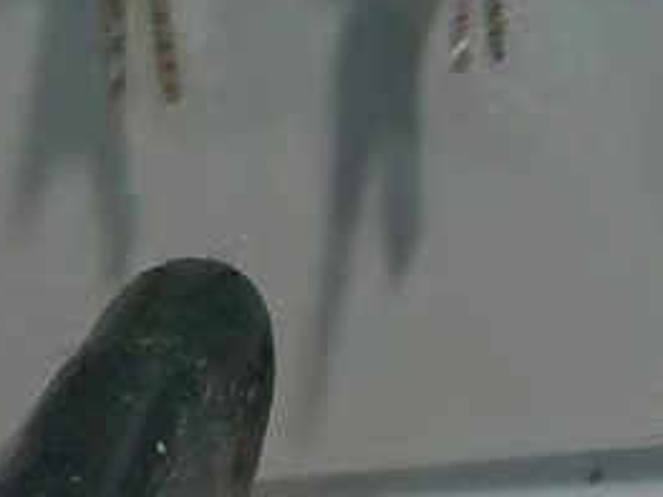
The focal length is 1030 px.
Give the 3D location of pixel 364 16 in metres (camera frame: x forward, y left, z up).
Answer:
(0.204, -0.007, 0.046)

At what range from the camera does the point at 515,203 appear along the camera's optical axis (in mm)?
217

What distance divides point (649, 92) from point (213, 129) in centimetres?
9.0

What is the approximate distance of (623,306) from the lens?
22.5 cm

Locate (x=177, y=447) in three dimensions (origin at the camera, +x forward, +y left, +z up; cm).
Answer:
(7.3, 1.0, -1.4)

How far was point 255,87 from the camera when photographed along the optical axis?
0.682ft

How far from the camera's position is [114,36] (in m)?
0.203

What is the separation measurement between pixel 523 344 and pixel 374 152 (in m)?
0.055

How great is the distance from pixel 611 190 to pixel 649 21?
0.036 metres

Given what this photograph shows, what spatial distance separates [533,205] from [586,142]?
17 mm

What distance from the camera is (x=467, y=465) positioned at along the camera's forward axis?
23.8 cm

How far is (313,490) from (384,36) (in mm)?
104

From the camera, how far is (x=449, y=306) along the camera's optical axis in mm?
224

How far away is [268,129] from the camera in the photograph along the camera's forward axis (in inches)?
8.30

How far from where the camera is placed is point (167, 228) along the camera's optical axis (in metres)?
0.217

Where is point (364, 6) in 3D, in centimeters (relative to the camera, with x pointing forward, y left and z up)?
(20.4, -0.7, 4.8)

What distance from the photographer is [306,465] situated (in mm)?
236
